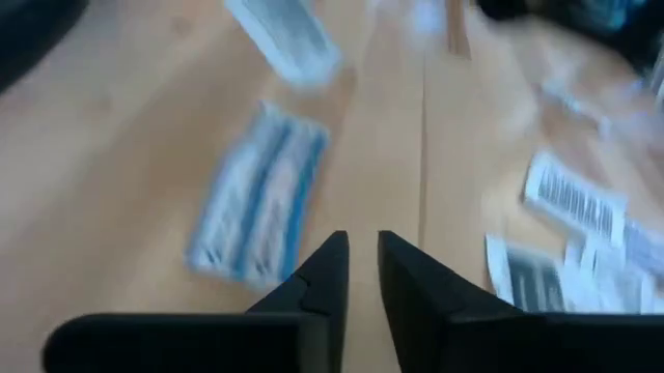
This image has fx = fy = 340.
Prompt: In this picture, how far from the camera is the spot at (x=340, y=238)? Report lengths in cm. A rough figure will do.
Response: approximately 10 cm

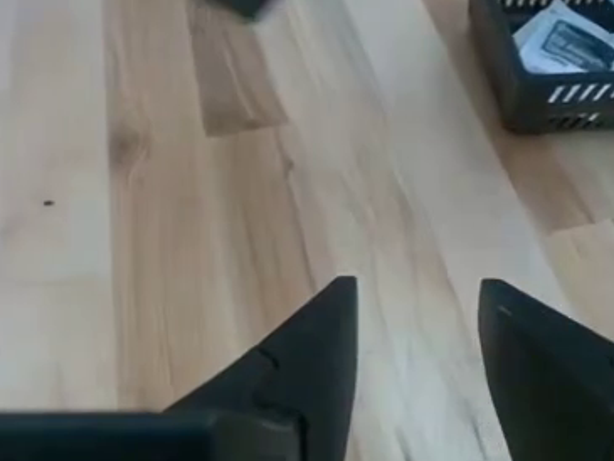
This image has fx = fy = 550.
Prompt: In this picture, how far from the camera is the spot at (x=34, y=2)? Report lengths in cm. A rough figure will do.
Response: approximately 30 cm

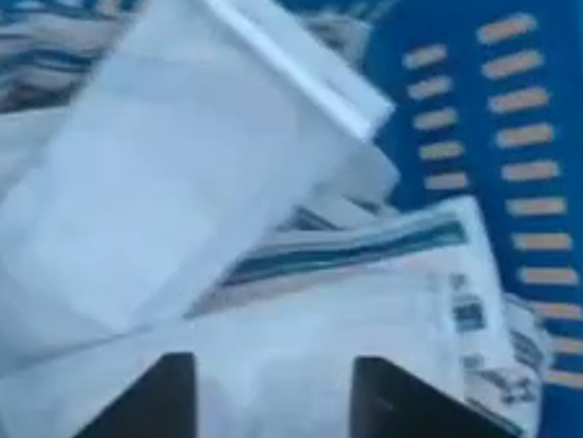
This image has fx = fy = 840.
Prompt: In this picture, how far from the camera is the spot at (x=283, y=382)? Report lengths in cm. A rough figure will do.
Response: approximately 15 cm

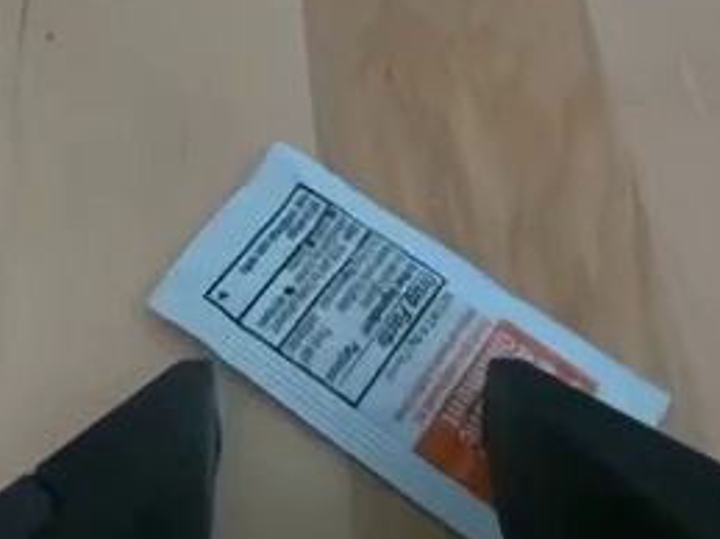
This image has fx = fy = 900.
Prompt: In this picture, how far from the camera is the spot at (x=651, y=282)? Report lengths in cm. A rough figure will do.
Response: approximately 13 cm

